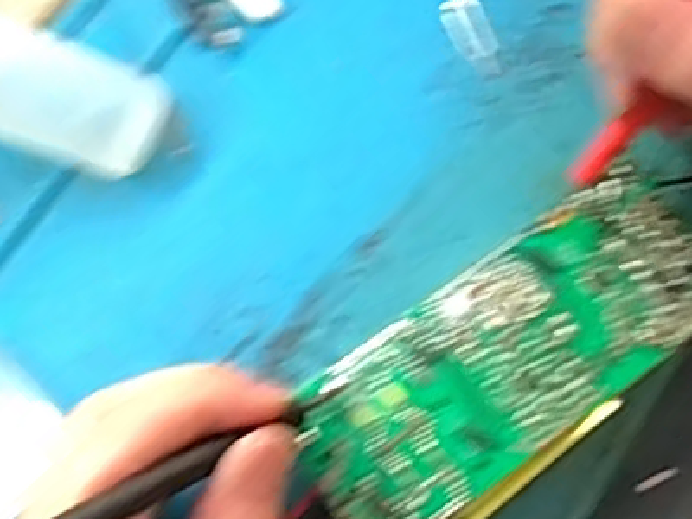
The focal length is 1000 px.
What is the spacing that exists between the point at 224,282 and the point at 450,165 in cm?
8.7

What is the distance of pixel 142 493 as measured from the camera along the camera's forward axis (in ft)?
0.806

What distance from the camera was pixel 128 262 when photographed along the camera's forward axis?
34.6 cm

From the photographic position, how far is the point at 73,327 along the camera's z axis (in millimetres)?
340

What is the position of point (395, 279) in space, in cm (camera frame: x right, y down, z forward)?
(1.7, 0.6, 33.3)

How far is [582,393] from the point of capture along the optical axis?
0.941 ft

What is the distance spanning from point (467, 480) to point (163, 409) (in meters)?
0.090

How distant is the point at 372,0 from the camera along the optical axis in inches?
14.24

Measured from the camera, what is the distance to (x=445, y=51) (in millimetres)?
351

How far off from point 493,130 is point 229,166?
93mm

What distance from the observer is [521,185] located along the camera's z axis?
1.100ft

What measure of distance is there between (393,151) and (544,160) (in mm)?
52

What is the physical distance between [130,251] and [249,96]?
68 millimetres

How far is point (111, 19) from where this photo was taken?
372 mm

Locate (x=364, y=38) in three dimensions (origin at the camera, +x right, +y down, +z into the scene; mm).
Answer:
(7, -79, 358)

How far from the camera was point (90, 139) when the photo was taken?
34.0cm

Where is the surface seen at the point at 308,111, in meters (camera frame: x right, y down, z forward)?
(-0.012, -0.052, 0.353)

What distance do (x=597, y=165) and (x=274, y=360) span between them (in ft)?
0.400
